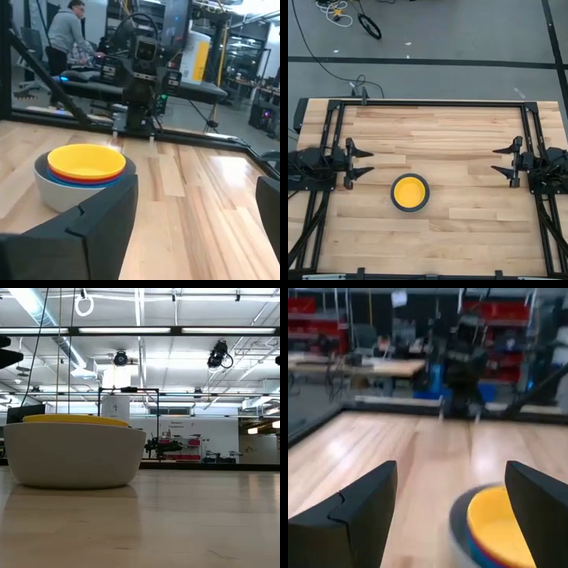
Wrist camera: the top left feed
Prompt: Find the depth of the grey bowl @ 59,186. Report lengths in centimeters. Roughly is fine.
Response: 36 centimeters

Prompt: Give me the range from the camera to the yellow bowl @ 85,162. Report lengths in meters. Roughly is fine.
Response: 0.45 meters

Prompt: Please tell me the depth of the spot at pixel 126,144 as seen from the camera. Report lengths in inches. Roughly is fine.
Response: 28 inches

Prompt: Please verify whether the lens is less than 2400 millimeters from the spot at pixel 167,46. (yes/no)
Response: yes

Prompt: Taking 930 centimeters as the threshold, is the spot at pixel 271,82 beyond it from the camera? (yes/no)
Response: no

